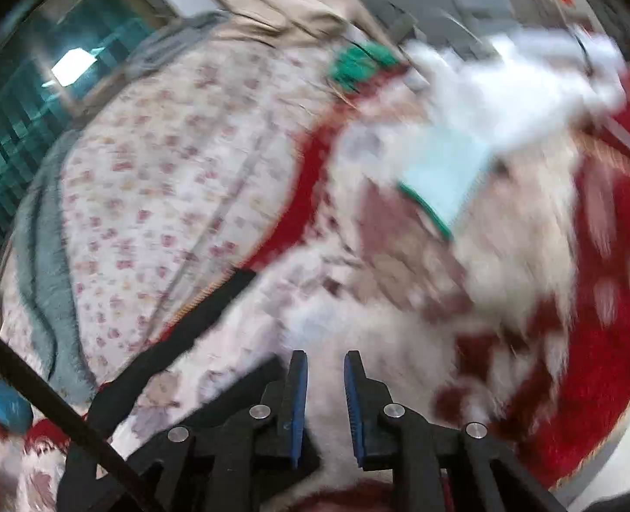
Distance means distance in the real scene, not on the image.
distance from the spot at 388,269 to the spot at 166,438: 20.9 cm
farther from viewpoint the spot at 336,396 vs the spot at 458,398: the spot at 336,396
distance from camera to the spot at 108,197: 47.3 cm
3D dist the spot at 108,197 to the spot at 448,363: 67.8 cm
depth of the spot at 166,438: 5.5 cm
range the spot at 458,398 to the spot at 336,396: 7.7 cm
greater camera distance (the spot at 320,149, the spot at 388,269): the spot at 320,149
